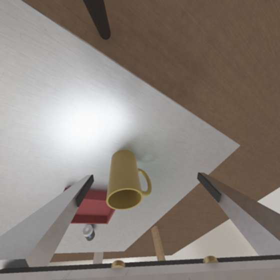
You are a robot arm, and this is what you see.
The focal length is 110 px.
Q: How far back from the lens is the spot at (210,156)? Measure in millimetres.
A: 329 mm
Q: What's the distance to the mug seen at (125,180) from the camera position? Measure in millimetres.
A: 185 mm
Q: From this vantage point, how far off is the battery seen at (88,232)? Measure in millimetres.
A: 396 mm
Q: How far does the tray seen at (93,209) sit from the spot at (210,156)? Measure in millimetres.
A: 429 mm
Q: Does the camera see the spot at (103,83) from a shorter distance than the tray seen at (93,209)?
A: yes
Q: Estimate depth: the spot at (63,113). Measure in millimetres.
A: 202 mm
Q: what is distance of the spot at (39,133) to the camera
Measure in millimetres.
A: 214 mm
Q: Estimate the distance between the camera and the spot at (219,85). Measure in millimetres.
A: 1158 mm
